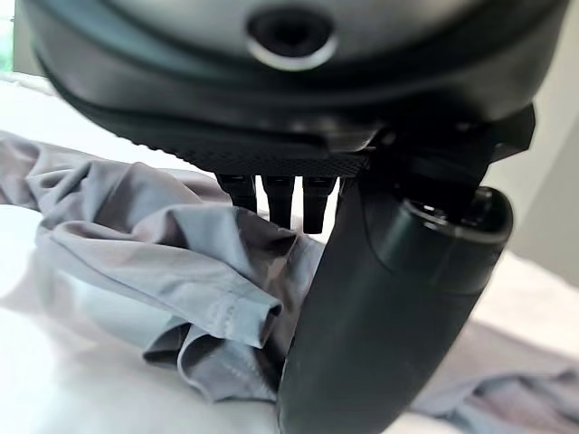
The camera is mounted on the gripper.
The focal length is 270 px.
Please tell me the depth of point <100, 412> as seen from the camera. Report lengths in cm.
Approx. 10.5cm
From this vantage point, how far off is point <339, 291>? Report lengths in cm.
Approx. 7.2cm
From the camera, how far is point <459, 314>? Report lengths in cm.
Approx. 6.5cm
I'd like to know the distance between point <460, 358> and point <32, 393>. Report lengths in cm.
Approx. 19.7cm
